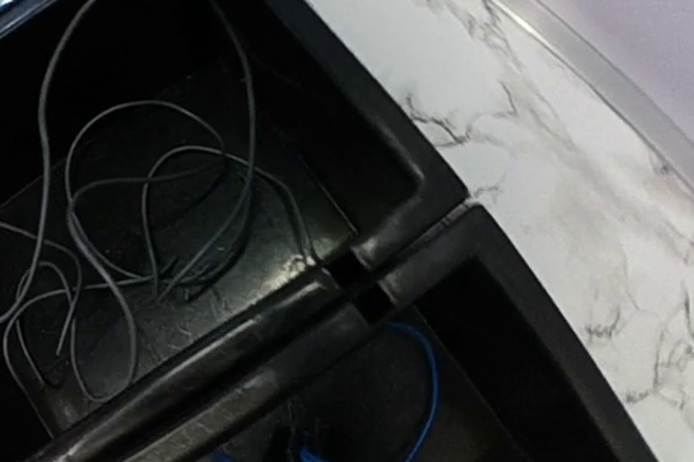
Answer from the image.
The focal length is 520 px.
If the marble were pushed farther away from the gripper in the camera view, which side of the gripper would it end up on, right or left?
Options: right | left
right
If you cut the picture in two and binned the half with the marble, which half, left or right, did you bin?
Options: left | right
right
